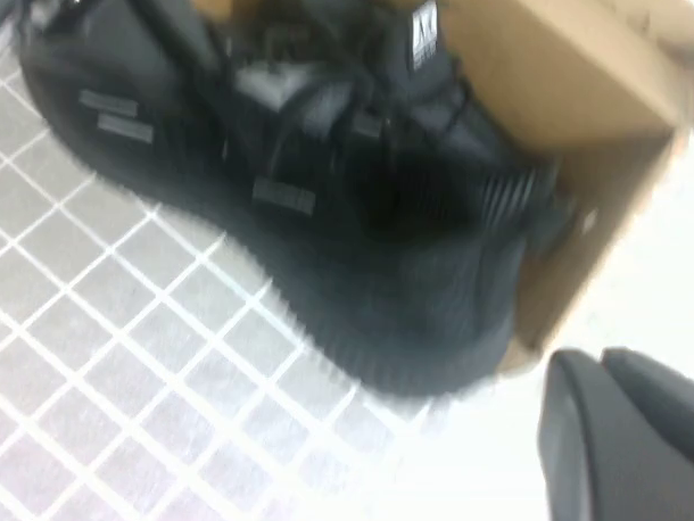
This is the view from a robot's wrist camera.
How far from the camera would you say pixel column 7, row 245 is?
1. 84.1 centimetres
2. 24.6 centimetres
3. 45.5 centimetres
3. 45.5 centimetres
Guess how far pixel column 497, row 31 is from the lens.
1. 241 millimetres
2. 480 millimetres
2. 480 millimetres
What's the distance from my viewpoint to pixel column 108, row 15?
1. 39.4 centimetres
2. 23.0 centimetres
2. 23.0 centimetres
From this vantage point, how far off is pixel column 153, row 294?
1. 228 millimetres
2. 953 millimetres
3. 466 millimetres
3. 466 millimetres
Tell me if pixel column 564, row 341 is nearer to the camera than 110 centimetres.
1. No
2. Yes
2. Yes
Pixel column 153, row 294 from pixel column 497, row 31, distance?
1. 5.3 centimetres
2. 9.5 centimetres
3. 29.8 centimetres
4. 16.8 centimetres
3. 29.8 centimetres
